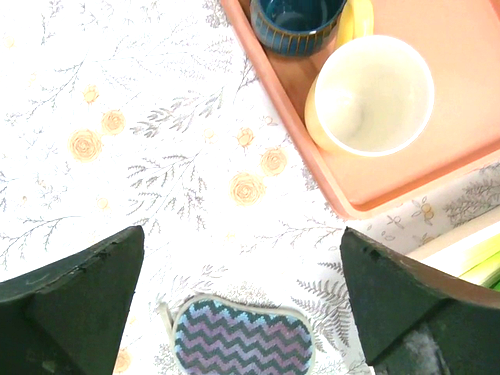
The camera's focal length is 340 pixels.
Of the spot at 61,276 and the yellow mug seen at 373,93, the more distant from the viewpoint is the yellow mug seen at 373,93.
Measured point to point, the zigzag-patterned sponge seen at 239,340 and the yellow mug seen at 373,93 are 271mm apart.
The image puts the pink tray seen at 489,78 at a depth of 325mm.
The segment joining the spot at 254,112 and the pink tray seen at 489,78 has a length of 230mm.
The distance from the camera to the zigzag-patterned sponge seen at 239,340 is 344mm.
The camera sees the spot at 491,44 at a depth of 324mm.
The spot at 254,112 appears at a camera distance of 352mm.
